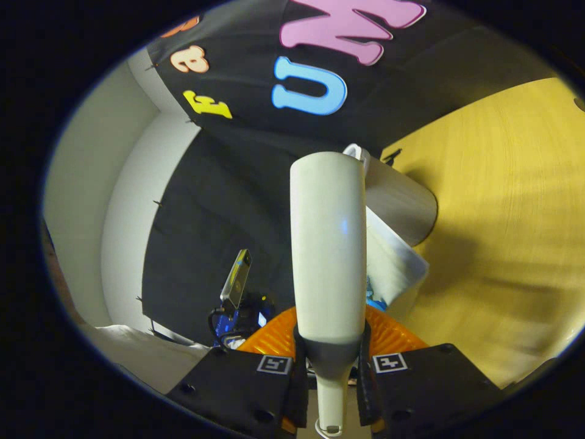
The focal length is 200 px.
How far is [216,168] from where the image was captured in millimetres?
1234

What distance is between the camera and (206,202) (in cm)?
128.9

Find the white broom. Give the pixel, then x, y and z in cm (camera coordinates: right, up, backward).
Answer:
[328,244], at (1.6, -1.3, -8.8)

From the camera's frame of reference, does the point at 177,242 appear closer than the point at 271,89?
No

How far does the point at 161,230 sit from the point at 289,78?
151.6 cm

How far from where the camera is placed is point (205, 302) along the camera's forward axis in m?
1.345

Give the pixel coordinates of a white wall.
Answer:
(96, 201)

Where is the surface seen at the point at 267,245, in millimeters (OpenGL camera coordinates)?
(-169, -190, -1265)

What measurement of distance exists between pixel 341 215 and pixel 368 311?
0.076 metres

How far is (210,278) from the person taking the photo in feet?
4.422

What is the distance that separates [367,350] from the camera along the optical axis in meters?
0.069

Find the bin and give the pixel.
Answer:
[404, 201]

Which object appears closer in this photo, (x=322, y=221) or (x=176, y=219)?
(x=322, y=221)

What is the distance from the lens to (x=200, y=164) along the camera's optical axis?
124.8 centimetres

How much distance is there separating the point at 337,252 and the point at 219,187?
4.300ft

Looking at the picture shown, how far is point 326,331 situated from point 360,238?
5.8 cm

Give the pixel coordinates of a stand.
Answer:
(237, 280)

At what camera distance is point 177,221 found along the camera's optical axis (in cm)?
136.1

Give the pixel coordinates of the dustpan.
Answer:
(392, 262)

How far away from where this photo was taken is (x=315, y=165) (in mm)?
91

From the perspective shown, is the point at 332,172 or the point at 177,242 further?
the point at 177,242

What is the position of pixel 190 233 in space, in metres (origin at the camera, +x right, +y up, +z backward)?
(-0.794, -0.116, -1.360)
